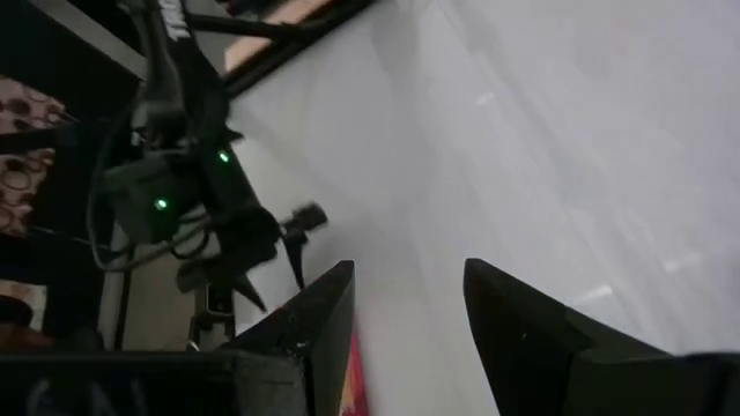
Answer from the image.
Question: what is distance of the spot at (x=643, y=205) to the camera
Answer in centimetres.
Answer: Approximately 34.3cm.

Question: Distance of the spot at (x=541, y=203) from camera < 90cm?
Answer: Yes.

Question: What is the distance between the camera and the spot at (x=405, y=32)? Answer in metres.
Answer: Approximately 0.591m.

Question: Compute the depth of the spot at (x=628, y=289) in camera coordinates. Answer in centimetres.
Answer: Approximately 32.3cm.

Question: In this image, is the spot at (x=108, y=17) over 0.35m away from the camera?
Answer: Yes.

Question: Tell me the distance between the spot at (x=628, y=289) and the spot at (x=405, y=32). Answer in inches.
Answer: Approximately 18.6in.

